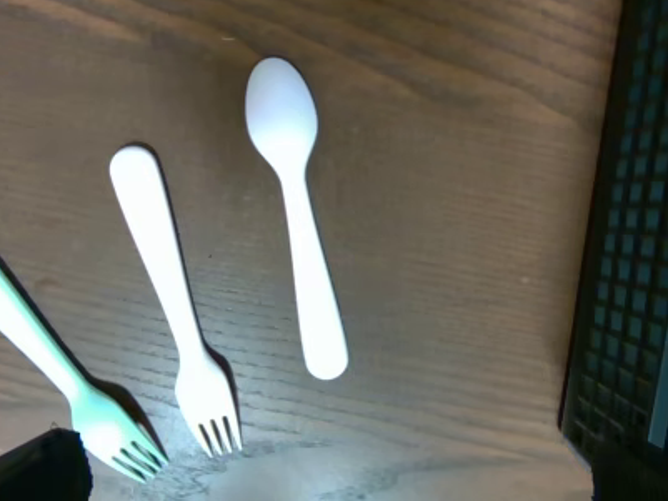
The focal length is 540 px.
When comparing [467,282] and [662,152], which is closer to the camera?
[662,152]

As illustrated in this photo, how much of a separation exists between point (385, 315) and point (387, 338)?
0.041ft

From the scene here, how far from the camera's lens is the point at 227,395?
0.271 metres

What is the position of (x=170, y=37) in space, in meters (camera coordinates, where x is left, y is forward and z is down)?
(0.078, 0.259, -0.101)

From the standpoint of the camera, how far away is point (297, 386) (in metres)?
0.279

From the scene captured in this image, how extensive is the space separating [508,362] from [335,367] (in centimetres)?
9.5

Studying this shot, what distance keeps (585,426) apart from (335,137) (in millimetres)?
193

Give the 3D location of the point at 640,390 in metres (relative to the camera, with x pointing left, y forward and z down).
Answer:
(-0.131, 0.229, 0.060)

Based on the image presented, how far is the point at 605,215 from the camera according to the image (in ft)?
0.907

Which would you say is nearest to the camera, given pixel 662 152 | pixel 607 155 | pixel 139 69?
pixel 662 152

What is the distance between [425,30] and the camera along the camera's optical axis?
27.3 cm

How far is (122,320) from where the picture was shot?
26.6 cm

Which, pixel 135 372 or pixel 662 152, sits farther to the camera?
pixel 135 372

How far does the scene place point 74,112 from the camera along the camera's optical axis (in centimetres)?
25.7

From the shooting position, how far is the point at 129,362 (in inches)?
10.56

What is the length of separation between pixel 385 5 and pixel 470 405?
0.212m

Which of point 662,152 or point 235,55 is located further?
point 235,55

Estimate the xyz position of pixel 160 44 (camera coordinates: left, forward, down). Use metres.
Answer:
(0.082, 0.259, -0.098)

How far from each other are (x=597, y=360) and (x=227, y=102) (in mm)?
222

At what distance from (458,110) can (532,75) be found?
0.141 ft

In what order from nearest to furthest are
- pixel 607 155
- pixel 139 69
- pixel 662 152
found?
pixel 662 152, pixel 139 69, pixel 607 155

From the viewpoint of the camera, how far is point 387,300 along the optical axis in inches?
11.09

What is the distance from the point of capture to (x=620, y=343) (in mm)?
249
